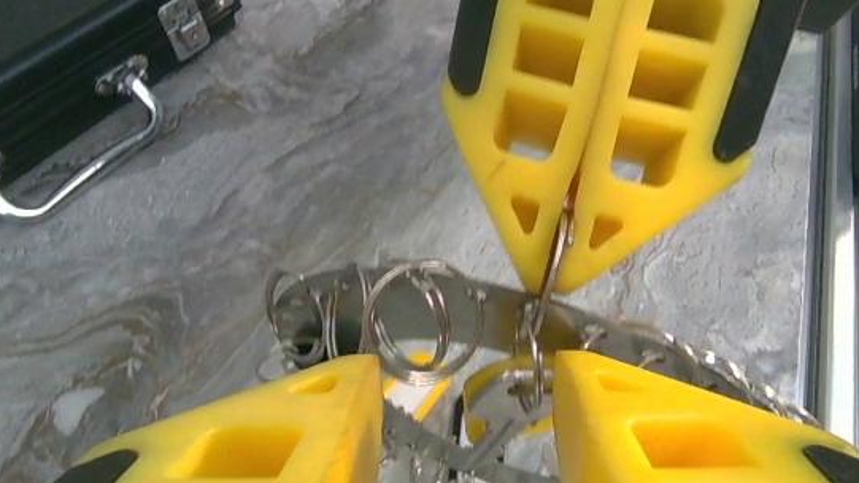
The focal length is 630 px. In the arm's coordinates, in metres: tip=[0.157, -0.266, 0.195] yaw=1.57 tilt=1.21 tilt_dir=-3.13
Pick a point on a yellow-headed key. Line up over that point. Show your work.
Yellow-headed key: at (489, 382)
Spot straight below the gripper: (471, 477)
Gap right in the image ~ 0.004 m
Gap up in the image ~ 0.012 m
Image right, in the arm's axes = (cos(yaw), sin(yaw)) = (cos(1.57), sin(1.57)) = (0.001, 1.000)
Image up, in the arm's axes = (-sin(yaw), cos(yaw)) = (-1.000, 0.001)
Move = gap right * image right + gap up * image up = 0.004 * (0.001, 1.000) + 0.012 * (-1.000, 0.001) = (-0.012, 0.004) m
Target = tip + move = (0.157, -0.266) + (-0.012, 0.004) = (0.145, -0.262) m
Length of the move = sqrt((-0.012)**2 + 0.004**2) = 0.013 m
Lined up before moving (within 0.02 m)? 0.013 < 0.02, so yes
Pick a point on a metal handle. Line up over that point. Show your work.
Metal handle: at (78, 180)
Spot straight below the gripper: (471, 477)
Gap right in the image ~ -0.222 m
Gap up in the image ~ 0.189 m
Image right, in the arm's axes = (cos(yaw), sin(yaw)) = (cos(1.57), sin(1.57)) = (0.001, 1.000)
Image up, in the arm's axes = (-sin(yaw), cos(yaw)) = (-1.000, 0.001)
Move = gap right * image right + gap up * image up = -0.222 * (0.001, 1.000) + 0.189 * (-1.000, 0.001) = (-0.189, -0.222) m
Target = tip + move = (0.157, -0.266) + (-0.189, -0.222) = (-0.032, -0.488) m
Length of the move = sqrt((-0.189)**2 + (-0.222)**2) = 0.292 m
Lined up before moving (within 0.02 m)? 0.292 >= 0.02, so no
